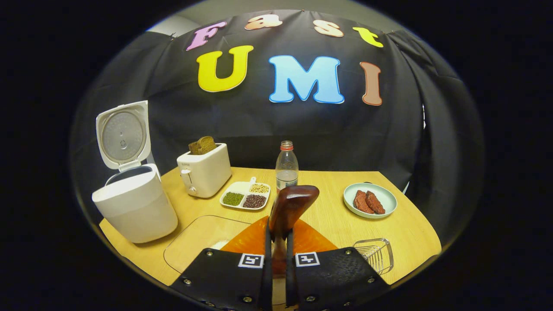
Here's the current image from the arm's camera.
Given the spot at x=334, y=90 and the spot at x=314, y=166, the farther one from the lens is the spot at x=314, y=166.
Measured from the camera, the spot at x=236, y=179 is 58.9 cm away.
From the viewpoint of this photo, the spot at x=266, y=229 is 10.7 cm away.
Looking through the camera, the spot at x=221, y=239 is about 27.2 cm away.
